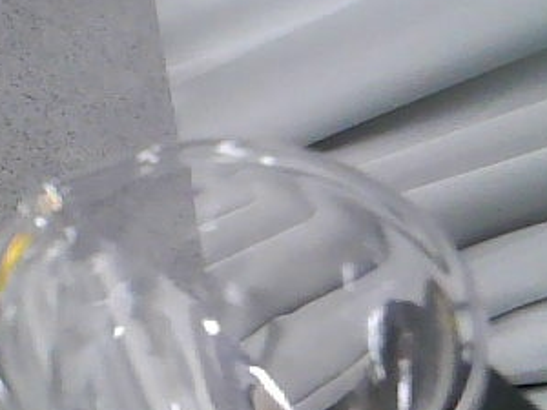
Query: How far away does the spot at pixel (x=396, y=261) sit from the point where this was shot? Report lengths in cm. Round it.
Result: 11 cm
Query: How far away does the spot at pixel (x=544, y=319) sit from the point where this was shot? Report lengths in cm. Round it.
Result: 53 cm
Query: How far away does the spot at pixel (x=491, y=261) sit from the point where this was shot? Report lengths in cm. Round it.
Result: 56 cm
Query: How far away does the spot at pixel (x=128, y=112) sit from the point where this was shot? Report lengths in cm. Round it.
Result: 62 cm
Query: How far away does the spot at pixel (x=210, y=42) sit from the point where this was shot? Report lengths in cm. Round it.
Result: 70 cm
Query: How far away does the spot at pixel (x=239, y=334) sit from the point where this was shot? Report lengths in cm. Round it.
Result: 12 cm
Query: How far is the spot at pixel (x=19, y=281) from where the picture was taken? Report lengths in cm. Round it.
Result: 10 cm
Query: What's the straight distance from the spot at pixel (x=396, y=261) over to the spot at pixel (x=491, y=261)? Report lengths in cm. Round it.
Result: 47 cm
